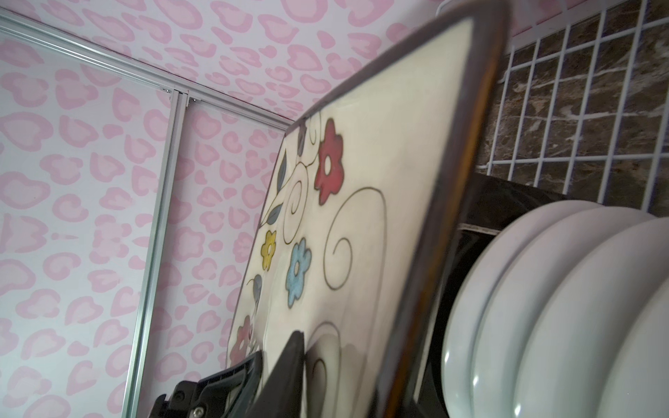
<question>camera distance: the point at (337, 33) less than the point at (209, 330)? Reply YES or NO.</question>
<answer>YES</answer>
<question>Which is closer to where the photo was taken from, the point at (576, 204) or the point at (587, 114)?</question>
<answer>the point at (576, 204)</answer>
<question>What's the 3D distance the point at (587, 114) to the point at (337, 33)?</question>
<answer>34.3cm</answer>
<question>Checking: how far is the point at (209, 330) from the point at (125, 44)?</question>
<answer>69.1cm</answer>
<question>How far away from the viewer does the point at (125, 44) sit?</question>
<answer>49.5cm</answer>
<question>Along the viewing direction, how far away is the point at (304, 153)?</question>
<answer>15.9cm</answer>
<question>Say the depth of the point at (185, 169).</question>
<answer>63.2cm</answer>
